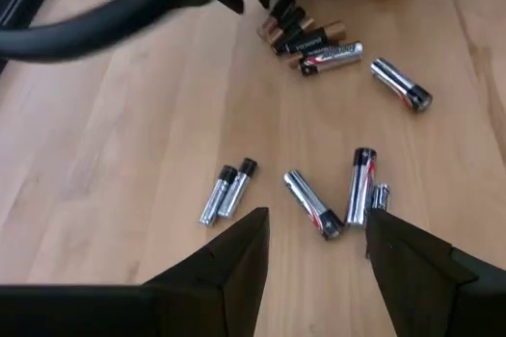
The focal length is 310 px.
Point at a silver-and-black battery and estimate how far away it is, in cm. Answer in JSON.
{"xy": [324, 218], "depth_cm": 18.1}
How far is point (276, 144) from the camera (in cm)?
22.6
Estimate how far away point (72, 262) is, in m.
0.224
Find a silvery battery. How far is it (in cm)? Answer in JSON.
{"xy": [364, 157], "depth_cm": 19.2}
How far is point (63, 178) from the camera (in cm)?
26.4
